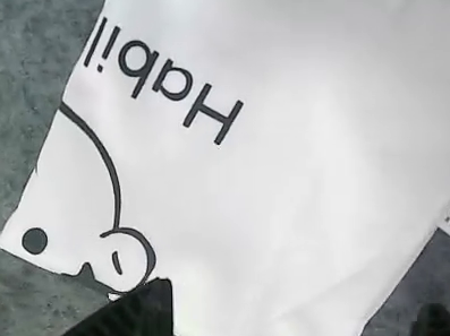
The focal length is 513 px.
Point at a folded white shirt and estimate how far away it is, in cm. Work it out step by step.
Location: (292, 133)
Endpoints: (86, 40), (440, 222)
Size in the image = sqrt((440 - 86)^2 + (222 - 40)^2) = 398 px
True size ≈ 16.5 cm
Depth = focal length * true size / size in the image = 513 * 16.5 / 398 = 21.3 cm
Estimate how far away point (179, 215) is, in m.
0.232
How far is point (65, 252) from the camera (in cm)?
25.0
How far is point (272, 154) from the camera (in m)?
0.216
